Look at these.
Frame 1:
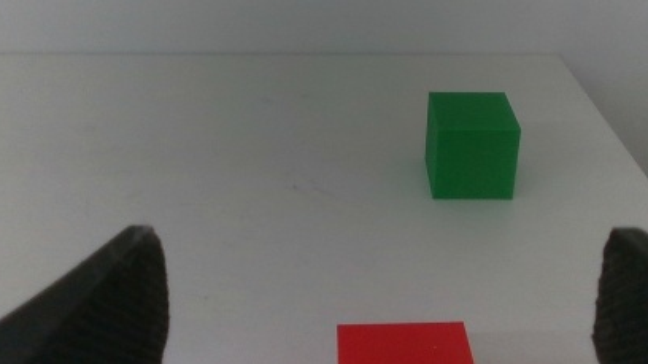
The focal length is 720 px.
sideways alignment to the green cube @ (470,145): right 66mm
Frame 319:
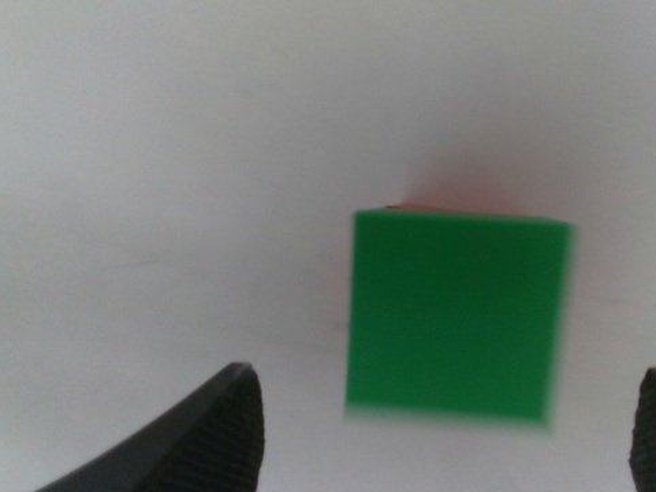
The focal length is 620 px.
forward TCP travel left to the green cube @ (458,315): 43mm
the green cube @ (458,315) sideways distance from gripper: right 5mm
